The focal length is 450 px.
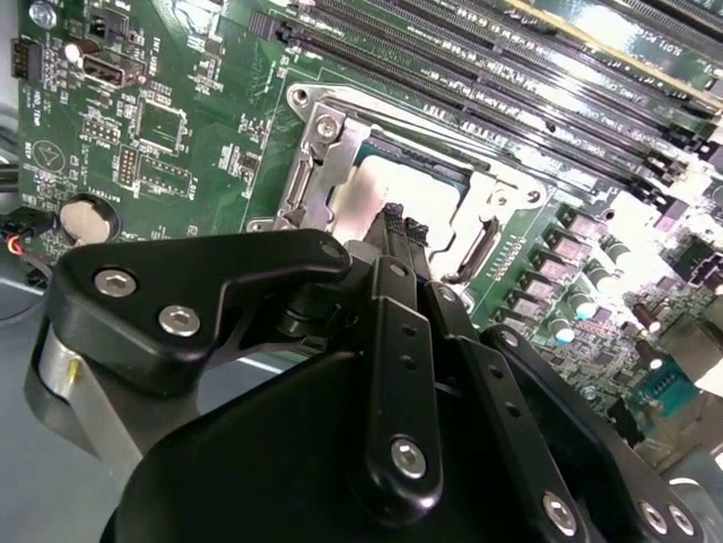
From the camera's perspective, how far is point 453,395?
9.1cm

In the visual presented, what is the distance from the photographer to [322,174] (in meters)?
0.164

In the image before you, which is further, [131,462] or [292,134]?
[292,134]

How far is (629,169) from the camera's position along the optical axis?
0.528 feet

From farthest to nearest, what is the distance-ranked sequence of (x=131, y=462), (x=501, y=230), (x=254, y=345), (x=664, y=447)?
(x=664, y=447) > (x=501, y=230) > (x=254, y=345) > (x=131, y=462)

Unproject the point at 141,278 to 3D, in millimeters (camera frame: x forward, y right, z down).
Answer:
(75, -37, 2)

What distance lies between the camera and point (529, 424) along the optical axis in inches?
3.17

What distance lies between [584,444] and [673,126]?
0.395 ft

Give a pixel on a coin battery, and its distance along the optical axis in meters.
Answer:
(87,220), 0.179 meters

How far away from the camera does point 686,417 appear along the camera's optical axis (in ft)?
0.664

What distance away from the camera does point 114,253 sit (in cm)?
7.7

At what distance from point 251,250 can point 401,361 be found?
0.040 m

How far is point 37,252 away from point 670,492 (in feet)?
0.771

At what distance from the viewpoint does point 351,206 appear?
169 mm

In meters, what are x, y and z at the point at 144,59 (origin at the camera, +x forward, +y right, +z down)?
(0.153, -0.074, -0.072)

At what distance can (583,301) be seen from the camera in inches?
7.33

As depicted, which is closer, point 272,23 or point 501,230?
point 272,23

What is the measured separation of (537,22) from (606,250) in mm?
93

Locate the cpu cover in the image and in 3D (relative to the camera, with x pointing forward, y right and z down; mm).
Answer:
(306, 182), at (167, -20, -32)
